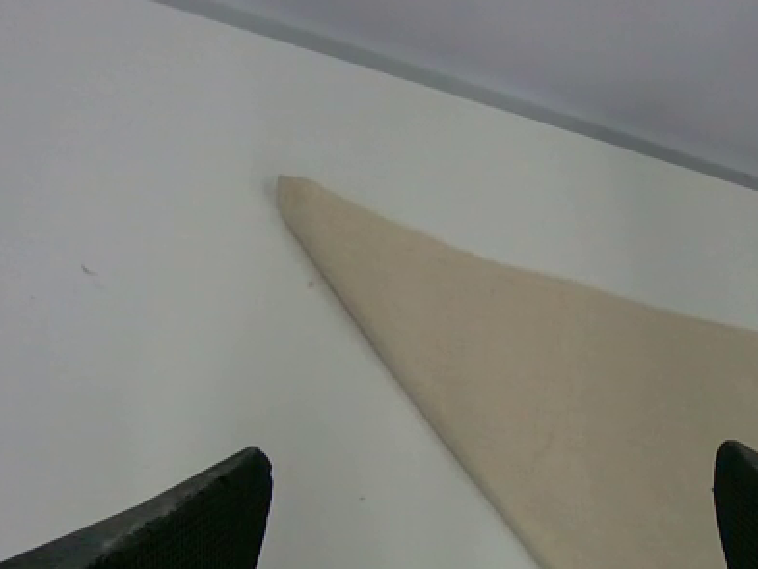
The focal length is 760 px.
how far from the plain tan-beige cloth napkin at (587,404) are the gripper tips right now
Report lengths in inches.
About 15.8 inches

